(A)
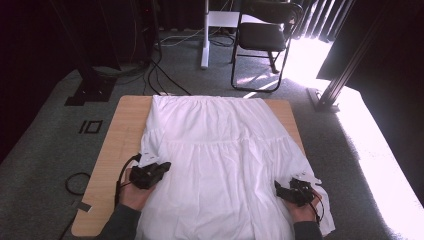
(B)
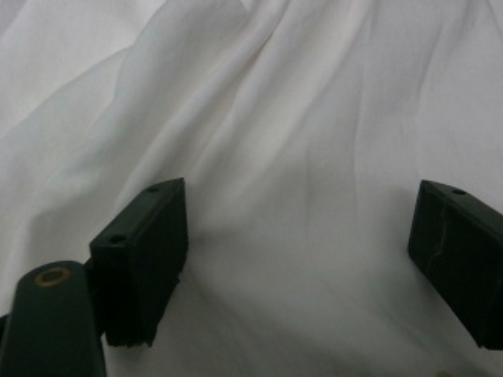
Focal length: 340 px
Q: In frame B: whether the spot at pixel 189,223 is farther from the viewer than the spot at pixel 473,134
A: No.
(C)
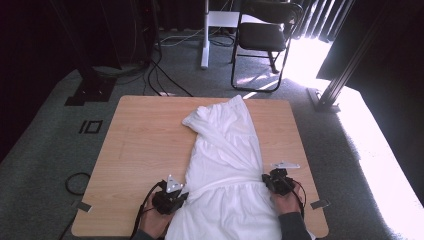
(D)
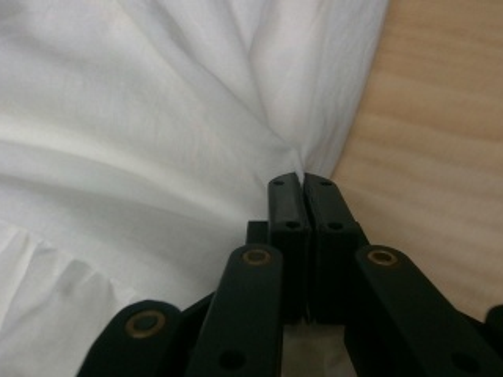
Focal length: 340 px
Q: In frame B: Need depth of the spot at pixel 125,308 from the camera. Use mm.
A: 70
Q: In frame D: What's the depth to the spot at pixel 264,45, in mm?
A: 134
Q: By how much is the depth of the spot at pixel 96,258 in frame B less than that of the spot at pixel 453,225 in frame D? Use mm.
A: 56
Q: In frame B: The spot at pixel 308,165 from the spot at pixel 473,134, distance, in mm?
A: 83
